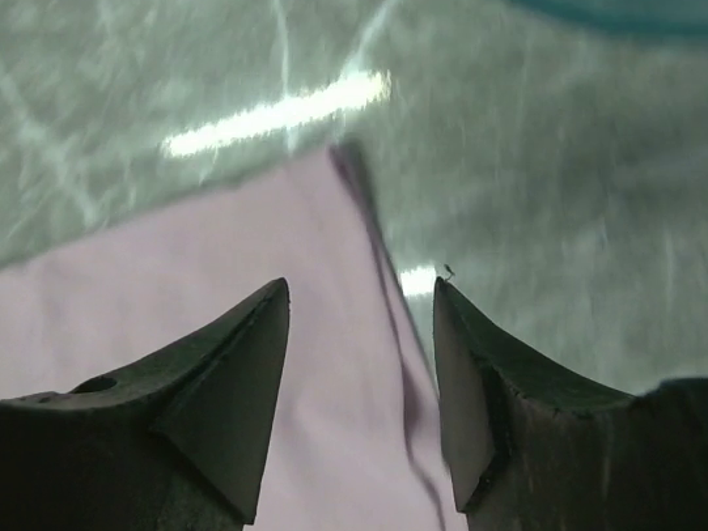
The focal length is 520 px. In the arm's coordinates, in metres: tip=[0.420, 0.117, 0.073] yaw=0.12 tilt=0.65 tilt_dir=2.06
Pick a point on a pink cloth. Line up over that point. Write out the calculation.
Pink cloth: pixel (356, 474)
Spot straight below the gripper: (403, 237)
Error right in the image ≈ -0.021 m
Error up in the image ≈ -0.119 m
Image right, in the arm's axes = (cos(yaw), sin(yaw)) = (cos(0.12), sin(0.12)) = (0.993, 0.120)
Image up, in the arm's axes = (-sin(yaw), cos(yaw)) = (-0.120, 0.993)
Move = error right * image right + error up * image up = -0.021 * (0.993, 0.120) + (-0.119) * (-0.120, 0.993) = (-0.007, -0.121) m
New position = tip + move = (0.420, 0.117) + (-0.007, -0.121) = (0.413, -0.004) m
Length of the move = sqrt((-0.007)^2 + (-0.121)^2) = 0.121 m
Lined up to begin with (within 0.02 m)? 0.121 >= 0.02, so no
